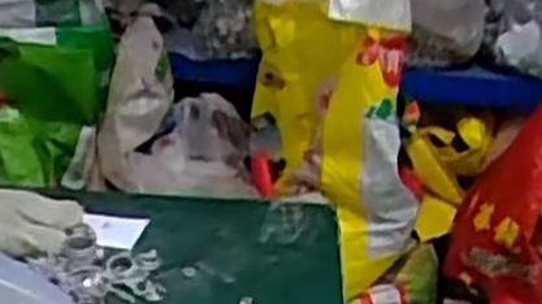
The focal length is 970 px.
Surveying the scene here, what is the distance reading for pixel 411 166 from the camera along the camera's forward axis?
1.86 m

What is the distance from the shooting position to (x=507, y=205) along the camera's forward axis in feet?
5.64

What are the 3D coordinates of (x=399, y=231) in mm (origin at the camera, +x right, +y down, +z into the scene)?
(233, 146, 1779)

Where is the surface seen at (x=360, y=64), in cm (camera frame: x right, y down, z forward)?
(15.0, -14.7, 165.6)

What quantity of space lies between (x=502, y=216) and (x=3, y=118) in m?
0.91

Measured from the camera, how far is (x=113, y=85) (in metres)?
1.66

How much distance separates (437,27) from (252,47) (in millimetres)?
356

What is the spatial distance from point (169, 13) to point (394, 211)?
656 millimetres

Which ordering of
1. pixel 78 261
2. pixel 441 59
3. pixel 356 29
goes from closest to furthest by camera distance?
pixel 78 261 → pixel 356 29 → pixel 441 59

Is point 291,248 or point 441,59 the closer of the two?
point 291,248

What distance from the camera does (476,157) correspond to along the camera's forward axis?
1948 mm

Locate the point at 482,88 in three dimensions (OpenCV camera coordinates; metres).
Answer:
(0.402, -0.119, 1.886)

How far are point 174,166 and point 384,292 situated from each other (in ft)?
1.48

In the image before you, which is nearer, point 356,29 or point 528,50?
point 356,29

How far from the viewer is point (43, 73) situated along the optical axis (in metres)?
1.75

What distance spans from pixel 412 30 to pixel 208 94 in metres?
0.42

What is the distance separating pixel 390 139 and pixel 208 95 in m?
0.44

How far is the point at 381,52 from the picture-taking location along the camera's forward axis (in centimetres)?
168.4

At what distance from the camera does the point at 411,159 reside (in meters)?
1.86

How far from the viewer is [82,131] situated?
1.81 metres

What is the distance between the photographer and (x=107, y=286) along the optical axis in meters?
0.75

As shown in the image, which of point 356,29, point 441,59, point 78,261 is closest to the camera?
point 78,261
